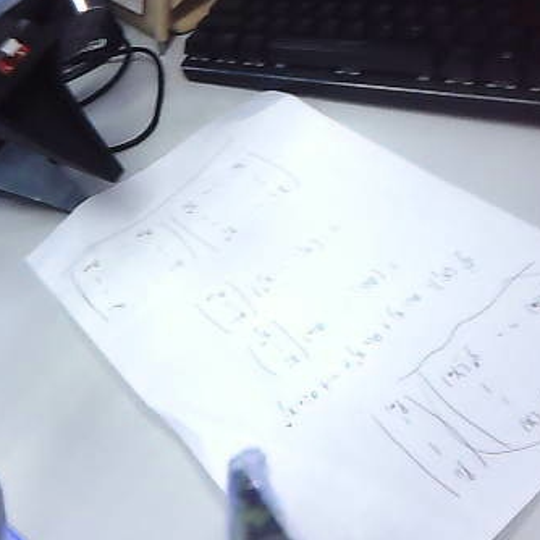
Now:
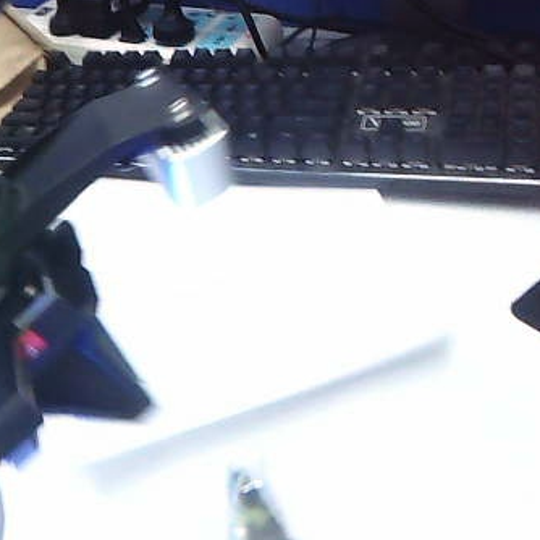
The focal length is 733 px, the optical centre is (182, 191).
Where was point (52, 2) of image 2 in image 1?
out of view
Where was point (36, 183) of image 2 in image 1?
moved
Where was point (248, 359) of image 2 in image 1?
[487, 342]
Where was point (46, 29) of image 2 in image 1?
out of view
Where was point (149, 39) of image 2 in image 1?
out of view
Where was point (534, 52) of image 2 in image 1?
out of view
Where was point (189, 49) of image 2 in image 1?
out of view
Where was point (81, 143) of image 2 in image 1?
moved
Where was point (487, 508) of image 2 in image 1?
out of view
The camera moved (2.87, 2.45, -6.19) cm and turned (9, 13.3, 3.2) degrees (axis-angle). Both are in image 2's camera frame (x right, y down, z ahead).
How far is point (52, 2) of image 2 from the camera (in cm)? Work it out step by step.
In image 1: out of view, so can't triangulate
Depth ≈ 79.7 cm
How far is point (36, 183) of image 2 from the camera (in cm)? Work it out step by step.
In image 1: it moved, so can't triangulate
Depth ≈ 24.0 cm
